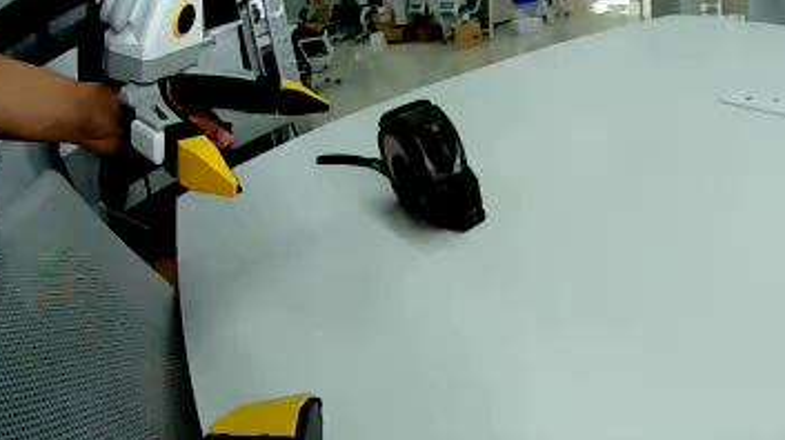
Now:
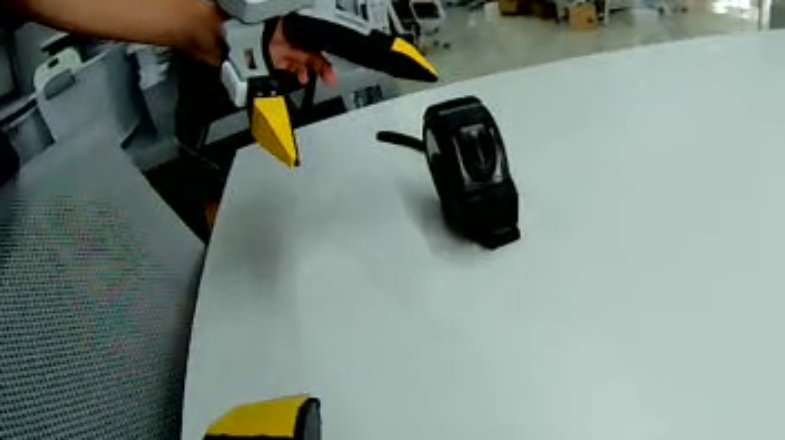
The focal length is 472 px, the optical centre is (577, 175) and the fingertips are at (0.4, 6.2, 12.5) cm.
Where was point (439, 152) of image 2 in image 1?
[401, 152]
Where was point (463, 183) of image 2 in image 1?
[430, 175]
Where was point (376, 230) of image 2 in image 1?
[345, 234]
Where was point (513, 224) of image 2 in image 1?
[479, 206]
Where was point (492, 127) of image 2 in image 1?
[447, 123]
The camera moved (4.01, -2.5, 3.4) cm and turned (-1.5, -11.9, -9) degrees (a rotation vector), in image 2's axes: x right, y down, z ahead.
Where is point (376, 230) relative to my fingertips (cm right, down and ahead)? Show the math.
In image 1: (345, 234)
Lens distortion: too large to triangulate
Depth ~ 33.3 cm
Right of the camera ~ -15.1 cm
Down from the camera ~ 4.1 cm
Offset = (right, down, depth) - fingertips = (-15.1, 4.1, 33.3) - (0.4, 6.2, 12.5) = (-15.5, -2.1, 20.8) cm
Between the fingers? no
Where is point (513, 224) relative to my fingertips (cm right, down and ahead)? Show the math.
In image 1: (479, 206)
Lens distortion: small
With the camera's turn undone = (479, 206) rotated by (1.5, 11.9, 9) degrees = (575, 185)
Shift in x = 575 - 513 = 62 px
Pixels from centre = 575 - 577 = -2 px
Depth = (focal length * move right - pixels from centre * move ahead) / shift = (472 * 4.01 - (-2) * 3.4) / 62 = (1892.72 - (-6.8)) / 62 = 1899.52 / 62 = 30.6 cm
Right of the camera = (x - centre x) * depth / focal length = (513 - 577) * 30.6 / 472 = -4.1 cm
Down from the camera = (y - centre y) * depth / focal length = (224 - 175) * 30.6 / 472 = 3.2 cm
Offset = (right, down, depth) - fingertips = (-4.1, 3.2, 30.6) - (0.4, 6.2, 12.5) = (-4.5, -3.0, 18.1) cm
Between the fingers? no
